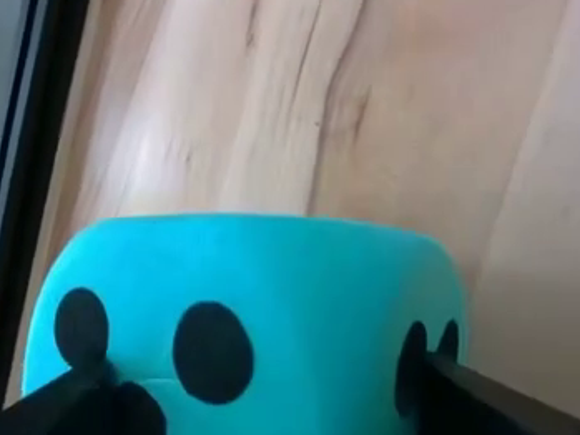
(1) Work out how the tool tip must move in its own frame to touch the teal die at column 246, row 311. Use mm.
Solution: left 6 / up 23 / back 21
